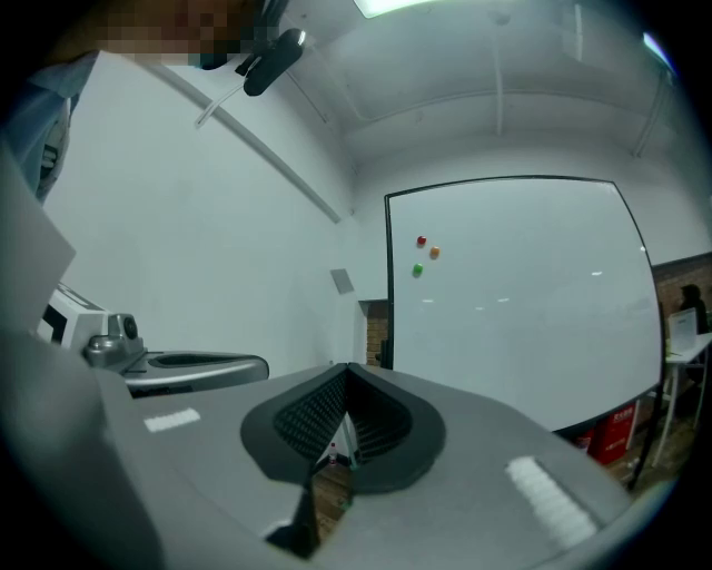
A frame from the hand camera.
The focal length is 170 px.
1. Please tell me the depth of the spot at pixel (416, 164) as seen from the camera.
roughly 146.5 centimetres
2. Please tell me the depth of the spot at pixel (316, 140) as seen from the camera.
roughly 120.3 centimetres
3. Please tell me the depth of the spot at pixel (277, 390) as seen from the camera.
roughly 6.5 centimetres
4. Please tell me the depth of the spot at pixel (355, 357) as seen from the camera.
roughly 122.2 centimetres
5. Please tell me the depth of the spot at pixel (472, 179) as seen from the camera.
roughly 51.2 centimetres
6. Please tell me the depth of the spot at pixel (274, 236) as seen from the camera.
roughly 89.4 centimetres
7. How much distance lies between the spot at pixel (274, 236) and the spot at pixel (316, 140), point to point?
roughly 103.7 centimetres
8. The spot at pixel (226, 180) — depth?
roughly 63.8 centimetres
